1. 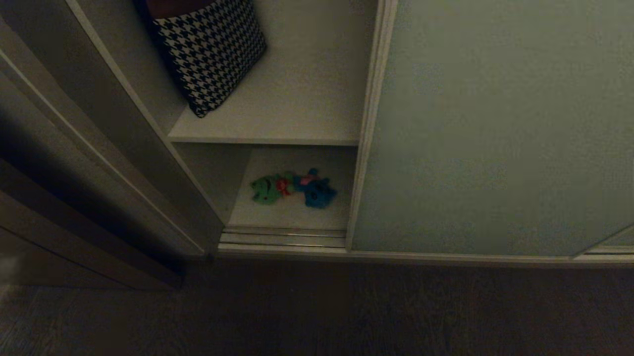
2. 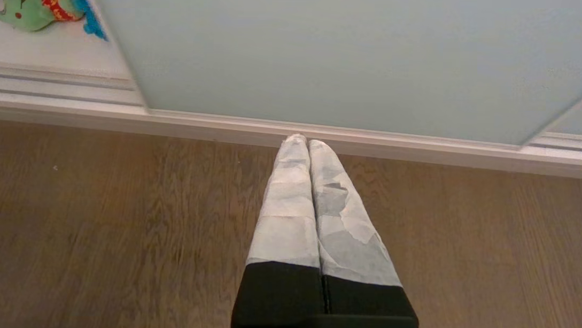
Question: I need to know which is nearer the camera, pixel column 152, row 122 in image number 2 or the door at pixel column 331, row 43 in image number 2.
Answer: door at pixel column 331, row 43 in image number 2

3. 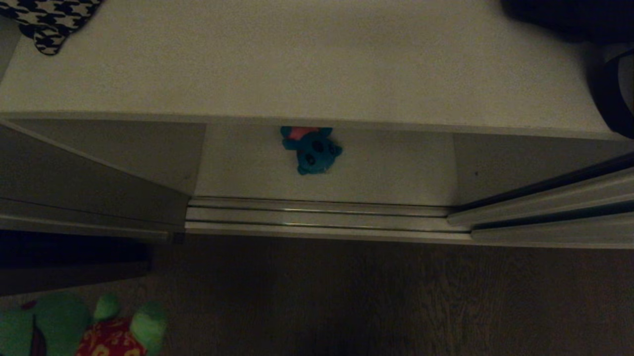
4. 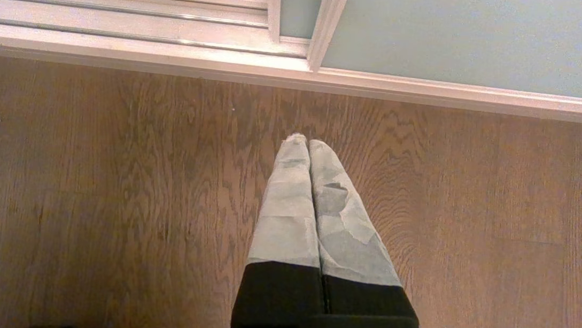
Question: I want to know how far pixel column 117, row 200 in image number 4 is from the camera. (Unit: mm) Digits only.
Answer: 558

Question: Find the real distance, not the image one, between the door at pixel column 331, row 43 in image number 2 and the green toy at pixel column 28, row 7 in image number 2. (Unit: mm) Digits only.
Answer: 694

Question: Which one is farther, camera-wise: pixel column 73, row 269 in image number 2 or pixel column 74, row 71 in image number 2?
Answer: pixel column 74, row 71 in image number 2

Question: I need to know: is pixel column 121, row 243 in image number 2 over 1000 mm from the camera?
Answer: No

